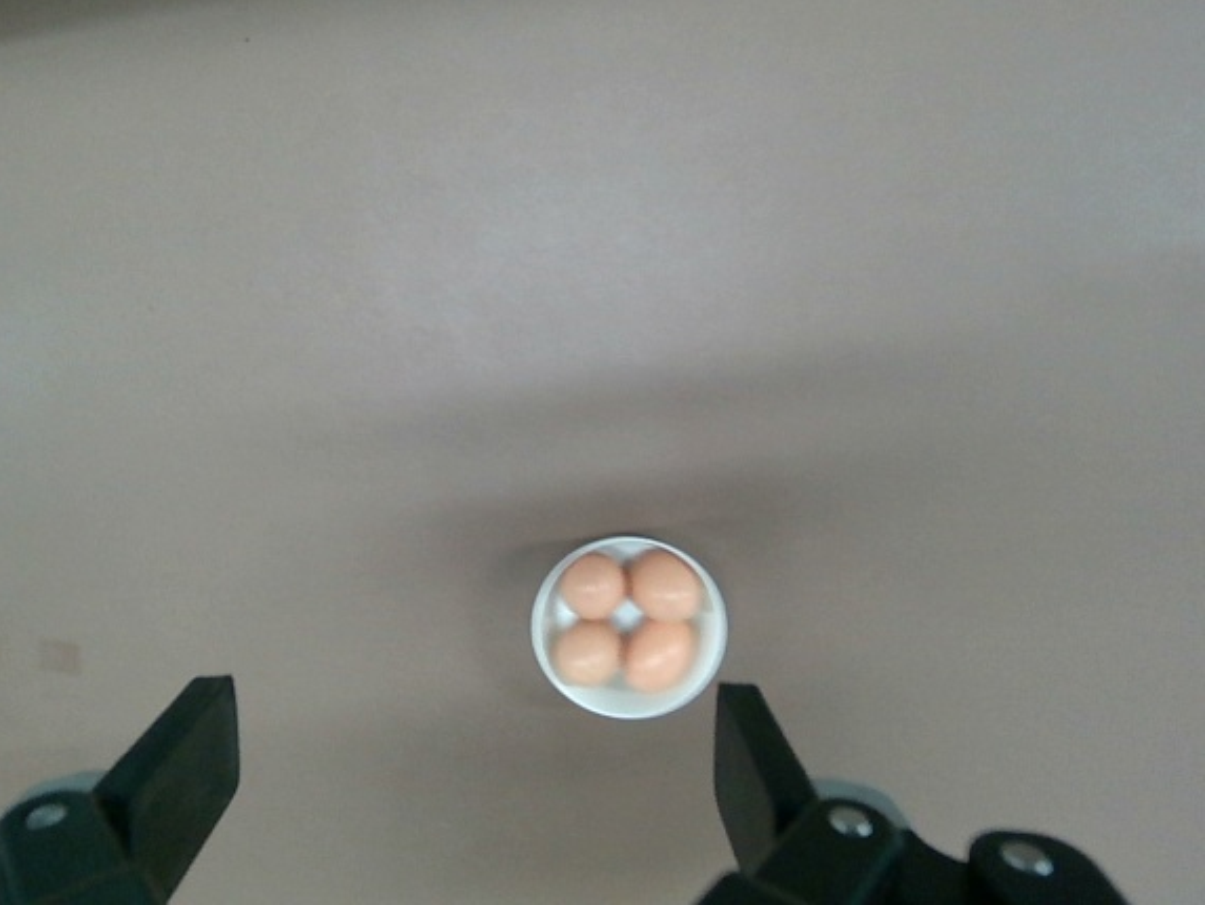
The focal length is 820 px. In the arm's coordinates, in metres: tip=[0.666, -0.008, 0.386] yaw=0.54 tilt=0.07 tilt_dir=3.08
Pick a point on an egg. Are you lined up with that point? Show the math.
Egg: at (596, 579)
Spot straight below the gripper: (548, 445)
Gap right in the image ~ 0.030 m
Gap up in the image ~ -0.079 m
Image right, in the arm's axes = (cos(yaw), sin(yaw)) = (cos(0.54), sin(0.54)) = (0.858, 0.514)
Image up, in the arm's axes = (-sin(yaw), cos(yaw)) = (-0.514, 0.858)
Move = gap right * image right + gap up * image up = 0.030 * (0.858, 0.514) + (-0.079) * (-0.514, 0.858) = (0.066, -0.052) m
Goal = tip + move = (0.666, -0.008) + (0.066, -0.052) = (0.732, -0.060) m
Distance to move = sqrt(0.066**2 + (-0.052)**2) = 0.084 m
Lined up (within 0.02 m)? 0.084 >= 0.02, so no
